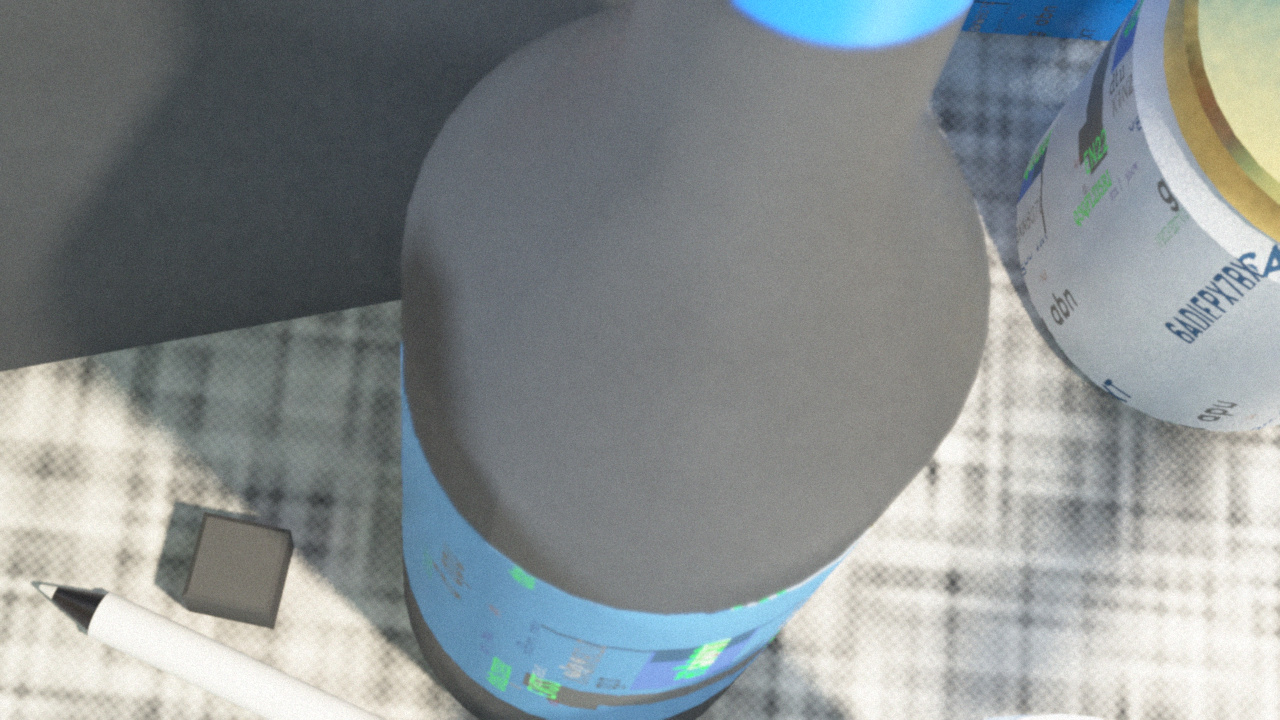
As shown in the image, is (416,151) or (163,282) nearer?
(416,151)

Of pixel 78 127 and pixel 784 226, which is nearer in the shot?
pixel 784 226

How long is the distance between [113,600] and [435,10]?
15.7 centimetres

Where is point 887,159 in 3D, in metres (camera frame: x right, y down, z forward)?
(0.024, -0.020, 0.219)

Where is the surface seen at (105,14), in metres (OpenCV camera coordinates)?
(-0.078, -0.050, 0.322)

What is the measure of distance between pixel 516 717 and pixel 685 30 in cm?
24.5

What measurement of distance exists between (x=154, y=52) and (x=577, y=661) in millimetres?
115

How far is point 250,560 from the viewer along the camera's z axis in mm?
436

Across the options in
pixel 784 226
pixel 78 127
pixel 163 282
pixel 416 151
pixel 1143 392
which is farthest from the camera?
pixel 1143 392

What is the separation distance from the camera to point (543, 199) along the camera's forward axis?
24.6 centimetres

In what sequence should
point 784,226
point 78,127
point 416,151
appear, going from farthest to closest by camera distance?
point 416,151
point 78,127
point 784,226

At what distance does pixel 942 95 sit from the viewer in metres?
0.501

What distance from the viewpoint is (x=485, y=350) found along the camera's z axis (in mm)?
263

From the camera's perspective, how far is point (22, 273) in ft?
1.348

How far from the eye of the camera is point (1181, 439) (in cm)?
48.2

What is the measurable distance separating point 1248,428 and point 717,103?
301mm

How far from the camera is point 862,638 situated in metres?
0.462

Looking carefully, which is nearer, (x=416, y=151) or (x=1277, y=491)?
(x=416, y=151)

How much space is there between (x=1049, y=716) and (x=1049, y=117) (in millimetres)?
222

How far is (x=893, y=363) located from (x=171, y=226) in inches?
7.47

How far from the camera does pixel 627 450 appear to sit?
10.15 inches

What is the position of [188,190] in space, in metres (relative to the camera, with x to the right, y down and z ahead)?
(-0.080, -0.030, 0.391)

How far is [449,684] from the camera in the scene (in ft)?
1.447
